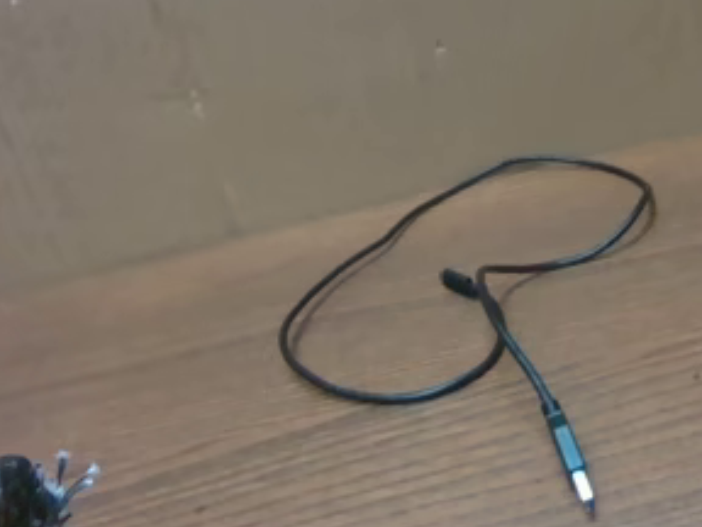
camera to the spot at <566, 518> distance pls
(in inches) 12.5 inches.
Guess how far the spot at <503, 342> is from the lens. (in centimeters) 42.7 centimeters.
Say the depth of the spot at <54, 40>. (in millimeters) 606 millimeters.
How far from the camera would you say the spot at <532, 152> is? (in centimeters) 61.6 centimeters.
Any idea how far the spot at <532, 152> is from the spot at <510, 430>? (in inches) 12.0 inches.
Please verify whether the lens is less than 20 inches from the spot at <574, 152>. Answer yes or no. No.
